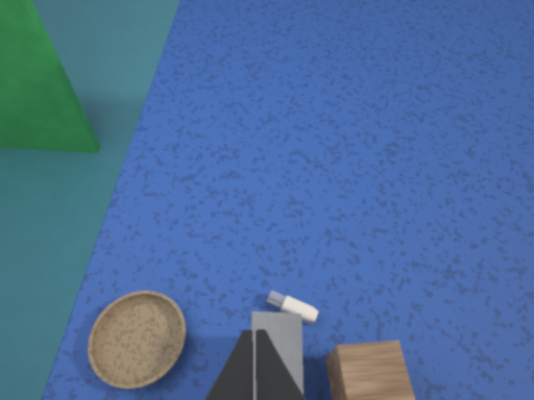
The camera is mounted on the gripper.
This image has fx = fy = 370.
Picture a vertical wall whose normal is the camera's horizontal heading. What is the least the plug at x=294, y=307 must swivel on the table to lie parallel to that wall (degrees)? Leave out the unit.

24

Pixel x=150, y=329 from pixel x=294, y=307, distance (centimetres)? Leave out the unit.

13.0

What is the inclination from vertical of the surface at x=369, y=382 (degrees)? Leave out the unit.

90

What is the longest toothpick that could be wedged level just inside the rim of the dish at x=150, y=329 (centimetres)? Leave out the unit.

7.5

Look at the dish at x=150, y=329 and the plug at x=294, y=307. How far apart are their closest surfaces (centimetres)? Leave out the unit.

7.5

